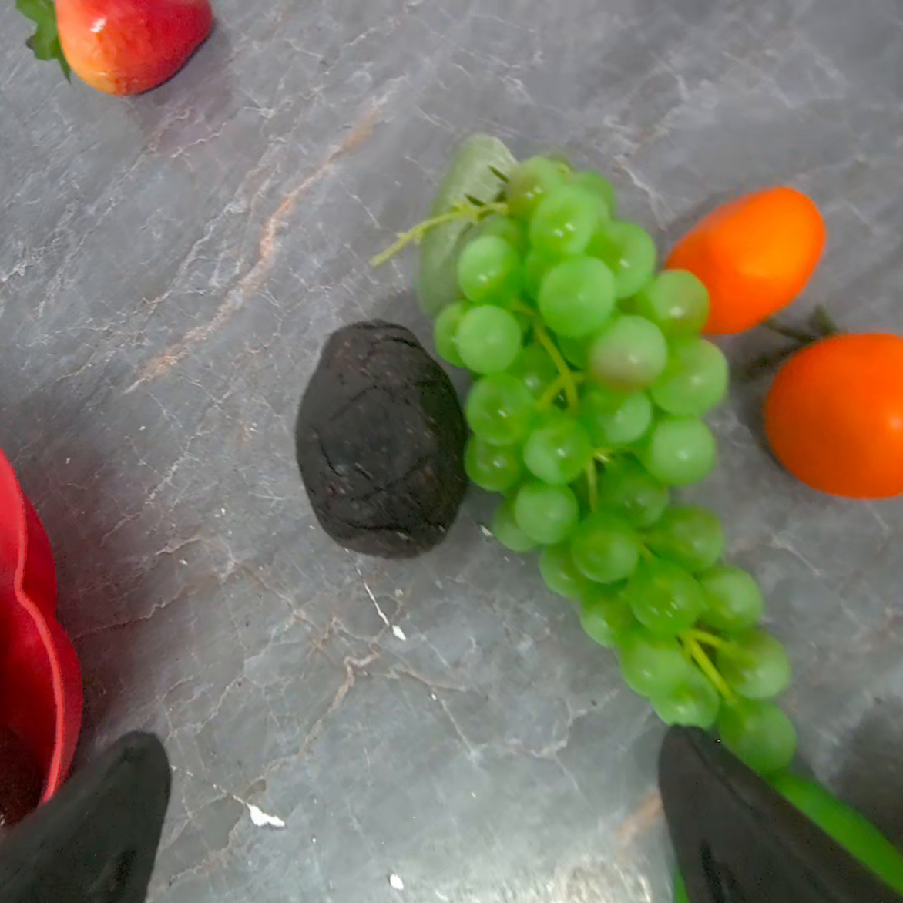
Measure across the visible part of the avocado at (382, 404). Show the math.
Physical span ≈ 7.5 cm
Edge pixels: (382, 320), (382, 556)
Span in the image = 556 − 320 = 236 px
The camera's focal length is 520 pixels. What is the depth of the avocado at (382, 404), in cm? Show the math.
Depth = focal length × physical span / span in the image = 520 × 7.5 / 236 = 16.5 cm
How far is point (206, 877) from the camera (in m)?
0.201
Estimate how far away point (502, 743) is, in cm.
17.7
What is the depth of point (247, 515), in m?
0.223
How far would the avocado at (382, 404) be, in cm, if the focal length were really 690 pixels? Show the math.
Depth = focal length × physical span / span in the image = 690 × 7.5 / 236 = 21.9 cm
